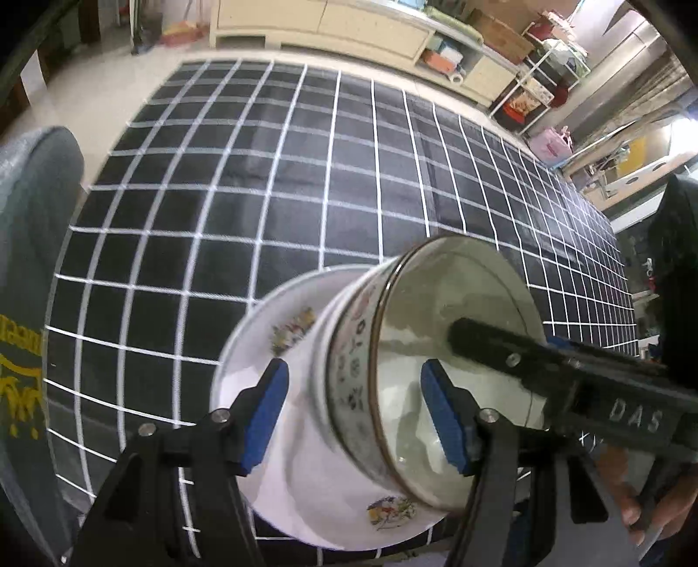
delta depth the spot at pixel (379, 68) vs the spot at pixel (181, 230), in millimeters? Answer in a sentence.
The front-to-back separation from the spot at pixel (181, 230) back to the spot at pixel (379, 68) is 945 millimeters.

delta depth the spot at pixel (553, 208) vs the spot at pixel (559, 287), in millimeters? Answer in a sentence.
The front-to-back separation from the spot at pixel (559, 287) back to the spot at pixel (553, 208) is 69 millimeters.

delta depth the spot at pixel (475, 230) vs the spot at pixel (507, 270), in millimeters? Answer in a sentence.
The front-to-back separation from the spot at pixel (507, 270) back to the spot at pixel (475, 230) is 161 millimeters.

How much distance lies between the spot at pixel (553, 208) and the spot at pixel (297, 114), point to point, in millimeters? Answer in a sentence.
Measured point to point, the spot at pixel (553, 208) and the spot at pixel (297, 114) are 479 millimeters apart.

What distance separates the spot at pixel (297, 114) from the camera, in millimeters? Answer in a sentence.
Looking through the camera, the spot at pixel (297, 114) is about 257 millimeters away.

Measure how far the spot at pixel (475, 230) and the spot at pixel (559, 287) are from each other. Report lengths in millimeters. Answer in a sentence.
The distance separating the spot at pixel (475, 230) and the spot at pixel (559, 287) is roughly 191 millimeters.

